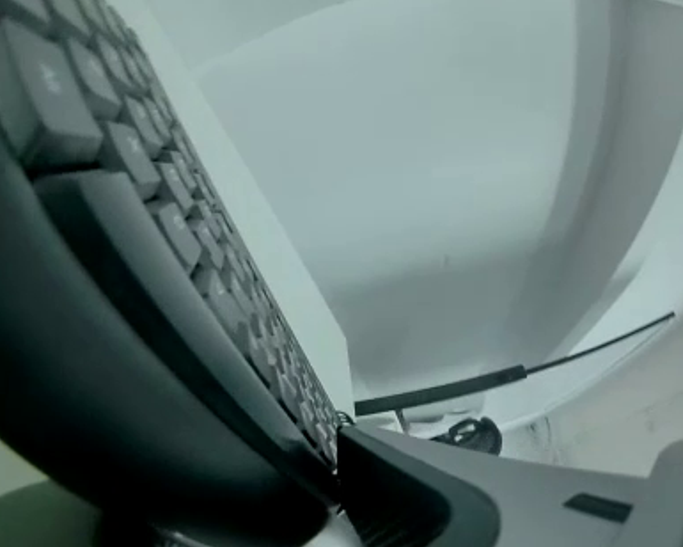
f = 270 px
In the comparison between the spot at (527, 336) and the spot at (525, 375), the closer to the camera is the spot at (525, 375).
Along the camera's viewing axis, the spot at (330, 125) is 41.4 centimetres out.
The spot at (410, 212) sits deeper in the scene than the spot at (266, 79), by 22.4 centimetres.
The depth of the spot at (323, 293) is 72.5 centimetres.
The spot at (476, 318) is at a depth of 92.2 centimetres.
